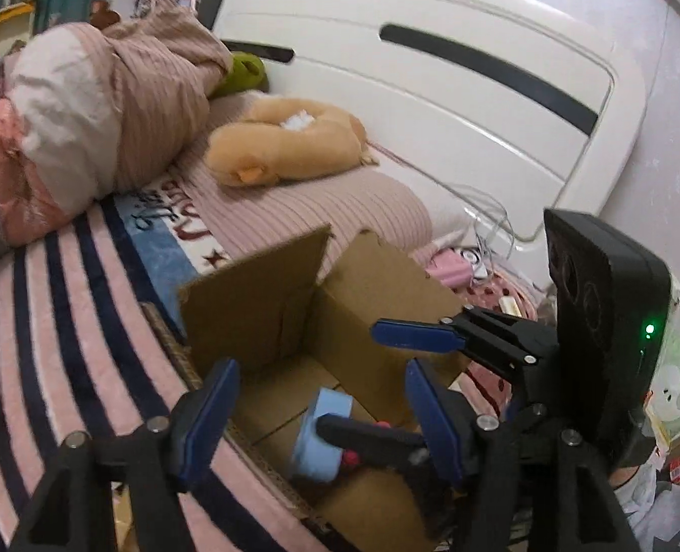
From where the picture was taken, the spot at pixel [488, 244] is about 59.2 centimeters away.
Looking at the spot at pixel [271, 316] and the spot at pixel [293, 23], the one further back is the spot at pixel [293, 23].
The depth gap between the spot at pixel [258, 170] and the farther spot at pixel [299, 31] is 28.7 centimeters.
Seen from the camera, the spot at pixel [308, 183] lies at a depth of 48.4 centimeters.
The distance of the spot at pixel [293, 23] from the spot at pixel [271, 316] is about 93.8 centimeters.
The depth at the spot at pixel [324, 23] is 65.8 centimeters.
